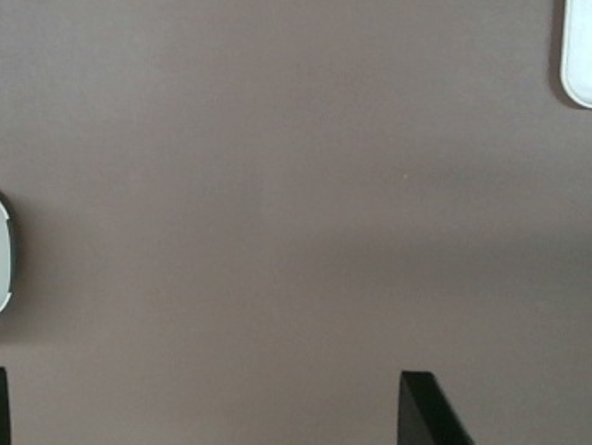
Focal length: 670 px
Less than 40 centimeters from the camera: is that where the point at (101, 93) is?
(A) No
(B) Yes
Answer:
A
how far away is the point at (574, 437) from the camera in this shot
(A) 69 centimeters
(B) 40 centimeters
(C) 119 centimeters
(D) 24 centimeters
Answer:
A
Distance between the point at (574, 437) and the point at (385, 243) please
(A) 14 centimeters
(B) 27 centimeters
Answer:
B
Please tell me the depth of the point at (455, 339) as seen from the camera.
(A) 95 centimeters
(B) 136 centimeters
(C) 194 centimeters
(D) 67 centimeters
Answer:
D
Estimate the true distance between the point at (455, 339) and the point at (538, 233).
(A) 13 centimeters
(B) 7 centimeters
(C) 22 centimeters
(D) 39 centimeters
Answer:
A
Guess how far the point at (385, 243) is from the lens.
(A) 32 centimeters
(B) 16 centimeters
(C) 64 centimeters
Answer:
C
